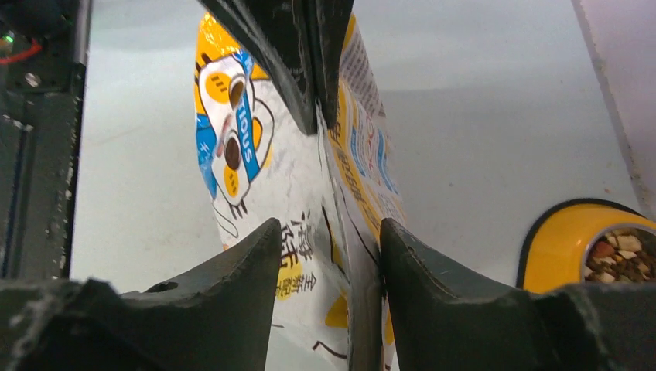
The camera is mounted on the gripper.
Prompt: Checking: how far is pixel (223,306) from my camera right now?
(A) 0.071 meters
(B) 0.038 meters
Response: A

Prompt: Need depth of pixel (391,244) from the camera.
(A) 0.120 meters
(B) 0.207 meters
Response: A

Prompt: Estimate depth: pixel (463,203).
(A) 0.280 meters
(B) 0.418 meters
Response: B

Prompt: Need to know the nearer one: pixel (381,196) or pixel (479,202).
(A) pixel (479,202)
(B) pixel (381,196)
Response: B

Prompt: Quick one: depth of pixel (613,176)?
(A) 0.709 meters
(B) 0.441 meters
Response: B

